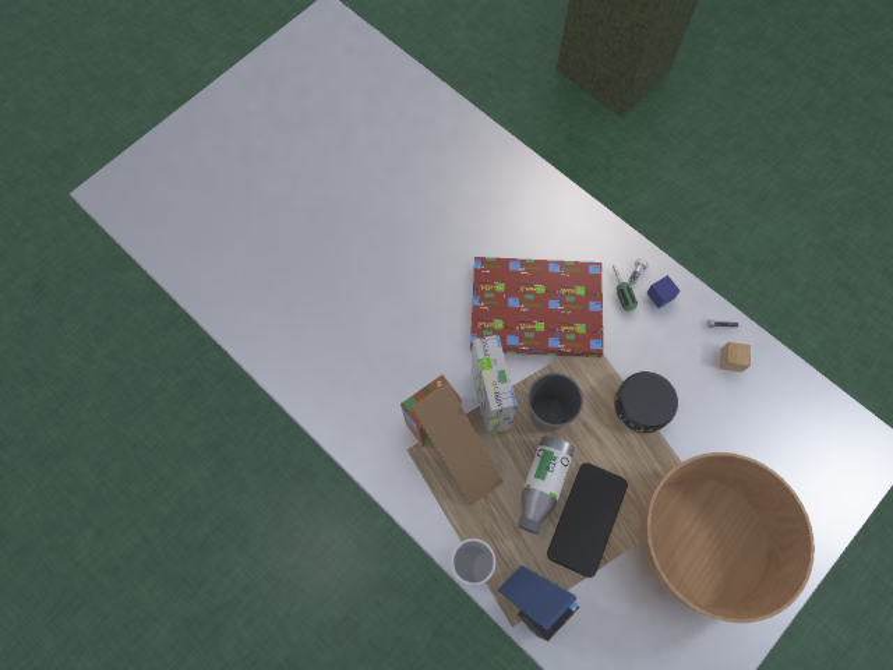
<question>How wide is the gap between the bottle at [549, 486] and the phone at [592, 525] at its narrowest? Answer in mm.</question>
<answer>17</answer>
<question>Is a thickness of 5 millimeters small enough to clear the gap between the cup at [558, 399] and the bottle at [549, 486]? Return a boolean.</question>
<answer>true</answer>
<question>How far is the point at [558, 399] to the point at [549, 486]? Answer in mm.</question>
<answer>138</answer>
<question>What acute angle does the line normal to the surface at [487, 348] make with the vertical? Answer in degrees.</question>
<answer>0</answer>
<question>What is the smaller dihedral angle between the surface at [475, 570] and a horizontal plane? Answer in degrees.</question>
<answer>0</answer>
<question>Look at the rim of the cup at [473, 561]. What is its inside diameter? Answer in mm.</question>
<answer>51</answer>
